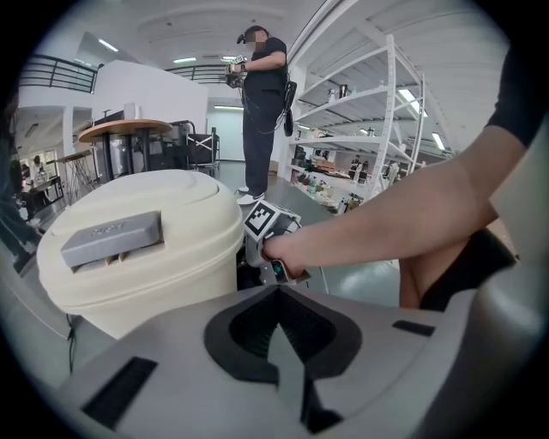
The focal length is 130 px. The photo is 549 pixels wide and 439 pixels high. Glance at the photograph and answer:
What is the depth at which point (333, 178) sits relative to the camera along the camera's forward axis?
1.322 meters

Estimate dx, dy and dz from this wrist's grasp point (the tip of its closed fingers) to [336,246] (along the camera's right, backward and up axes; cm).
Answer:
(7.5, -5.7, 1.8)

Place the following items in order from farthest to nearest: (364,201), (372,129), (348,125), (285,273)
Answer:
(348,125)
(372,129)
(364,201)
(285,273)

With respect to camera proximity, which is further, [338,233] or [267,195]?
[267,195]

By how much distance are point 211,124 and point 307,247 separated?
6.047m

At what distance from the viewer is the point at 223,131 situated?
172.04 inches

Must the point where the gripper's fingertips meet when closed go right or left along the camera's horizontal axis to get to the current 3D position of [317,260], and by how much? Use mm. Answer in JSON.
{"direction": "right", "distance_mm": 55}

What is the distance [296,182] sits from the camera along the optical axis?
2.633 m

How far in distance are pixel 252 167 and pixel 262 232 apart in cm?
96.6

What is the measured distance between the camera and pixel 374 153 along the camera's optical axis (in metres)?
1.209

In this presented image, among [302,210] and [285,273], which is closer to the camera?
[285,273]

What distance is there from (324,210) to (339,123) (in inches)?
60.79

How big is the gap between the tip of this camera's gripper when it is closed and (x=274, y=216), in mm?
120

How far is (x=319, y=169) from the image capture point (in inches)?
66.75

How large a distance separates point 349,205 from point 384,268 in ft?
3.394

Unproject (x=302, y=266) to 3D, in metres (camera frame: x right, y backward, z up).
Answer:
(0.042, -0.202, -0.074)

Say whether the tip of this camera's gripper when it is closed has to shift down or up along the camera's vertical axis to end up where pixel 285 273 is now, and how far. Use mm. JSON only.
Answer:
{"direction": "down", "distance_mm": 34}

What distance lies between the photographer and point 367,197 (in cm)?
85.4

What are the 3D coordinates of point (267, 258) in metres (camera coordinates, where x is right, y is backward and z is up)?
(-0.015, -0.214, -0.064)

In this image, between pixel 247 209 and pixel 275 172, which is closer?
pixel 247 209

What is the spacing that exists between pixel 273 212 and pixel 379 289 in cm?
65.9

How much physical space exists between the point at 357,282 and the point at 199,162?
9.453ft

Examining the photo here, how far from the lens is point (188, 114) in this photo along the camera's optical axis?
2.191 meters

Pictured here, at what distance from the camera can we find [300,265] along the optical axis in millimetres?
202

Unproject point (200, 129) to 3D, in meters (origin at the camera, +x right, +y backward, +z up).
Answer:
(-1.818, -2.456, 2.203)

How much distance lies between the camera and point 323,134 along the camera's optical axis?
4.623 ft

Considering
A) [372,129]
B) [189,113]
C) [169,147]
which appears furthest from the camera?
[189,113]
